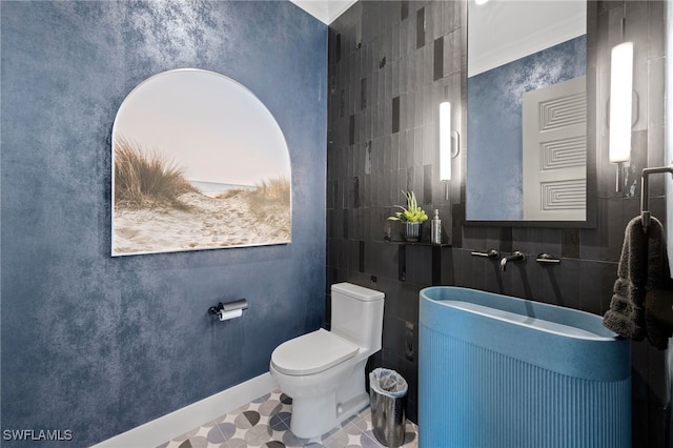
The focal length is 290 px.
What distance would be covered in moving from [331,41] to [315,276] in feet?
6.07

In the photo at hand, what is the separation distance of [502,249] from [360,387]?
1.25 m

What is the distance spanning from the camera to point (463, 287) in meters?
1.45

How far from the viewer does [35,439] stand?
1239 millimetres

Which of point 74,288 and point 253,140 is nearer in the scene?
point 74,288

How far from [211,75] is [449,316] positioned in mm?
1797

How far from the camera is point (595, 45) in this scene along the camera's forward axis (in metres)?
1.07

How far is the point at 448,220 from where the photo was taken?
1.52 m

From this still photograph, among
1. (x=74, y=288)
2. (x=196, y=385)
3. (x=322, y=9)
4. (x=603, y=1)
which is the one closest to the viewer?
(x=603, y=1)

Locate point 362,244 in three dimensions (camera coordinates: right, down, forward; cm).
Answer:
(18, 14, 201)

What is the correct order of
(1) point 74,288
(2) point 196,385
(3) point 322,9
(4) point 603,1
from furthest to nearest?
(3) point 322,9, (2) point 196,385, (1) point 74,288, (4) point 603,1

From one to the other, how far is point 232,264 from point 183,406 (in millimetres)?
832

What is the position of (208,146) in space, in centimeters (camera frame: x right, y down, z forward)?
(-75, -45, 167)

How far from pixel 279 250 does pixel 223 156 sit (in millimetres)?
726

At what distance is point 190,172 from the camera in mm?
1612

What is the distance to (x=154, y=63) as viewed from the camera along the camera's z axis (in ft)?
4.91

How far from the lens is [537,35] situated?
1250mm

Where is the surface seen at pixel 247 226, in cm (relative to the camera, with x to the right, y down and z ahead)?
(-58, 2, 185)

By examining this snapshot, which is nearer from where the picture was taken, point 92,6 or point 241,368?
point 92,6

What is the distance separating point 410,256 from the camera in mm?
1710

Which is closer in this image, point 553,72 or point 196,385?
point 553,72

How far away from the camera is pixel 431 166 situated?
161 centimetres

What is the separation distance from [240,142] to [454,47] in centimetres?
132
